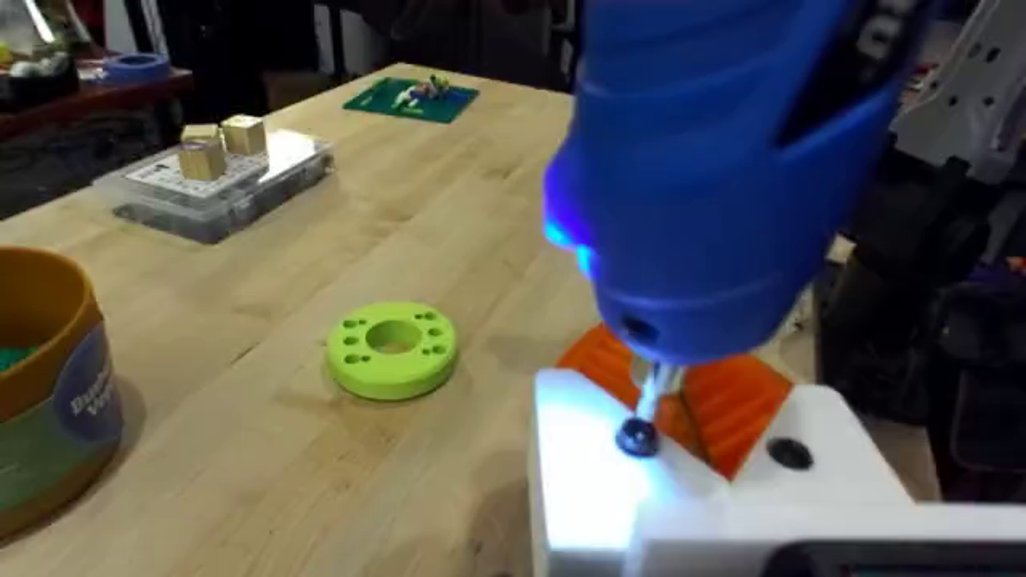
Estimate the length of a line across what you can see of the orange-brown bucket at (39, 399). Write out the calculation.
True size ≈ 13.4 cm
Edges: (62, 257), (62, 508)
Apparent size = 508 - 257 = 251 px
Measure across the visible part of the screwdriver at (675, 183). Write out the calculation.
True size ≈ 4.2 cm
Edges: (564, 139), (829, 245)
Apparent size = √((829 - 564)² + (245 - 139)²) = 285 px
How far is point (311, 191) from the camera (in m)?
0.622
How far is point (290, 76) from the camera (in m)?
2.199
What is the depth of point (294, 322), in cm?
44.2
